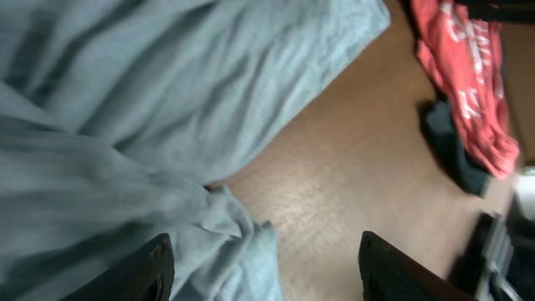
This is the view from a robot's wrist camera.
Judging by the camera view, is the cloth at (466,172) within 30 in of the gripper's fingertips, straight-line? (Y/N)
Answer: Y.
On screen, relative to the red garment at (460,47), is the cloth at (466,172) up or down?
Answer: down
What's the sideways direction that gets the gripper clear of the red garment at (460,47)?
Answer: left
